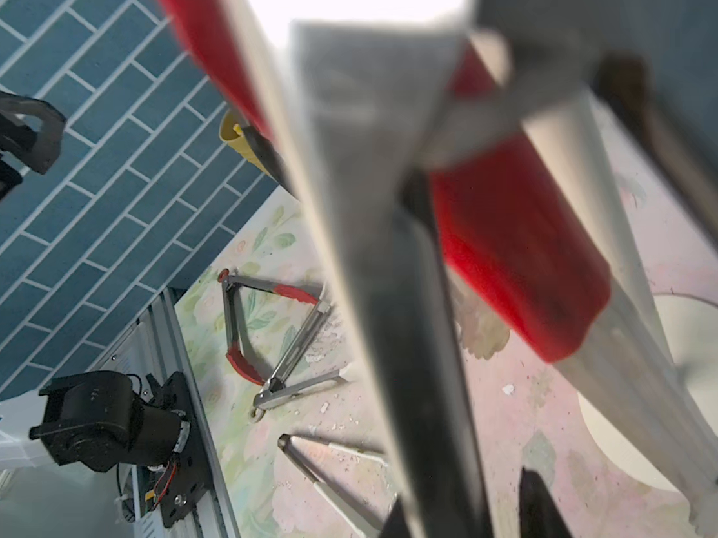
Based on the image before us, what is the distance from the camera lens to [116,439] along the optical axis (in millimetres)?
569

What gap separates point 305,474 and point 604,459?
30.7 cm

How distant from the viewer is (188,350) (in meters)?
0.757

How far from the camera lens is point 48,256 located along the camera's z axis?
0.792 metres

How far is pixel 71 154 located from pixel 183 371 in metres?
0.333

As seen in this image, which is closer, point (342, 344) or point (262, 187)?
point (342, 344)

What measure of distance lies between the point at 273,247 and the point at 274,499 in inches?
13.76

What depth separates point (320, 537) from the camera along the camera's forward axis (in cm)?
46.0

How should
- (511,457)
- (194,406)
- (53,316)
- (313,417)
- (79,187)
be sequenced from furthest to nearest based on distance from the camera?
1. (53,316)
2. (79,187)
3. (194,406)
4. (313,417)
5. (511,457)

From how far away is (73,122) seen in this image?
0.716 m

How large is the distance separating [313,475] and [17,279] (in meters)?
0.573

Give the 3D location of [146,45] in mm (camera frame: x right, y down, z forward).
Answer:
(-292, -302, 698)

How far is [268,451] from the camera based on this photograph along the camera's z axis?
1.821ft

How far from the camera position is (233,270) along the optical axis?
784 millimetres

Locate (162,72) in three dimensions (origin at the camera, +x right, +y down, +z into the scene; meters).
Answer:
(-0.281, -0.277, 0.723)

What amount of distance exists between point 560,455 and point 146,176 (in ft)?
2.374

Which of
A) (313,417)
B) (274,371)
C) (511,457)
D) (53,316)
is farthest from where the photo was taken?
(53,316)

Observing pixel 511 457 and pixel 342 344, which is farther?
pixel 342 344

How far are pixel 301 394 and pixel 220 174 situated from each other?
1.442 ft

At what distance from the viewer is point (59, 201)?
2.495 ft

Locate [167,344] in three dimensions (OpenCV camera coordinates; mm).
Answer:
(-290, 109, 794)

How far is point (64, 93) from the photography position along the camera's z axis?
0.694 meters

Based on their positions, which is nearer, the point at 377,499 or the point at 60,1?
the point at 377,499
